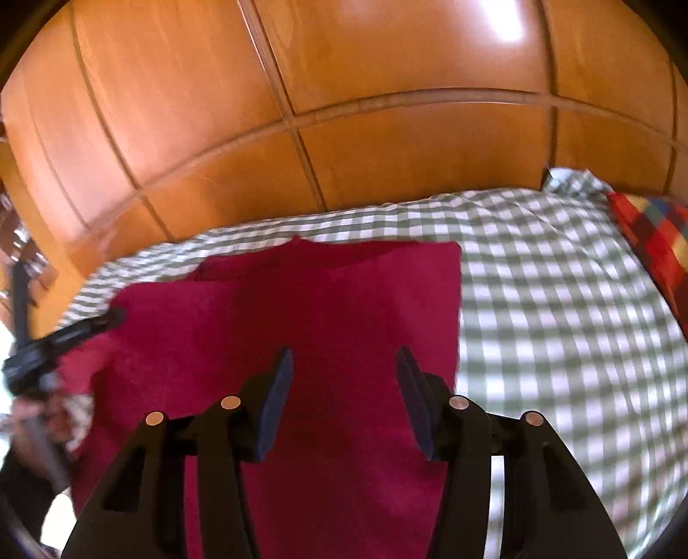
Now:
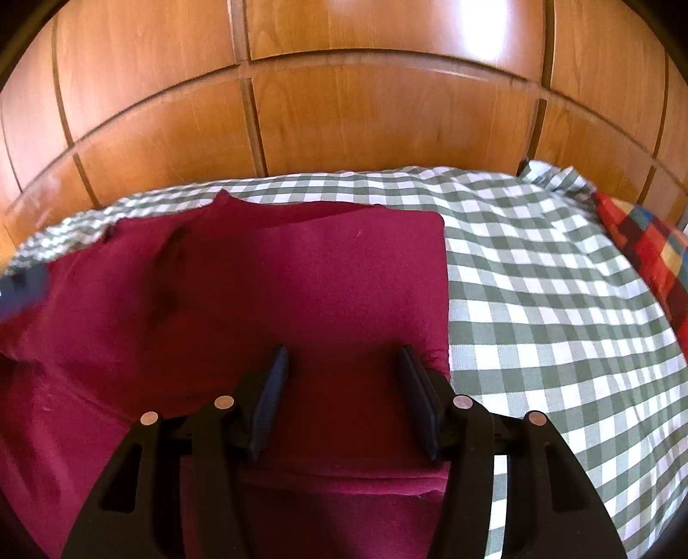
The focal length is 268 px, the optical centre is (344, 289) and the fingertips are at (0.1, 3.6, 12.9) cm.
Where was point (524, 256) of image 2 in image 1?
[533, 270]
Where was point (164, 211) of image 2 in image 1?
[245, 249]
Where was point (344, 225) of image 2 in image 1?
[386, 262]
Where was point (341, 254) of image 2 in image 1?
[374, 286]
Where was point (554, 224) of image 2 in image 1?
[567, 233]
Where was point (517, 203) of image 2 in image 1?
[532, 221]
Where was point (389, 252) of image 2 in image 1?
[418, 281]
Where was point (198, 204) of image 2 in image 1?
[275, 243]
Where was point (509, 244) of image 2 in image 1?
[521, 260]
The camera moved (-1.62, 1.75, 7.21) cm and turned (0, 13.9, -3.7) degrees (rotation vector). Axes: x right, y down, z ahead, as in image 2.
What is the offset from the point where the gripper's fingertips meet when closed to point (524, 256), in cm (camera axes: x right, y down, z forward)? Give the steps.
Match in image 1: (533, 270)
Lens distortion: too large to triangulate
Estimated depth ~ 17.6 cm
Right of the camera ~ 14.3 cm
Down from the camera ~ -2.6 cm
From the fingertips = (right, down, depth) - fingertips = (14.3, -2.6, 17.6) - (0.1, 3.6, 12.9) = (14.2, -6.2, 4.7) cm
Between the fingers? no
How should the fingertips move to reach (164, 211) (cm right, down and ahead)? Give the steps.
Match in image 1: (245, 249)
Lens distortion: too large to triangulate
Estimated depth ~ 23.4 cm
Right of the camera ~ -19.7 cm
Down from the camera ~ -8.4 cm
From the fingertips = (right, down, depth) - fingertips = (-19.7, -8.4, 23.4) - (0.1, 3.6, 12.9) = (-19.8, -12.0, 10.5) cm
Between the fingers? no
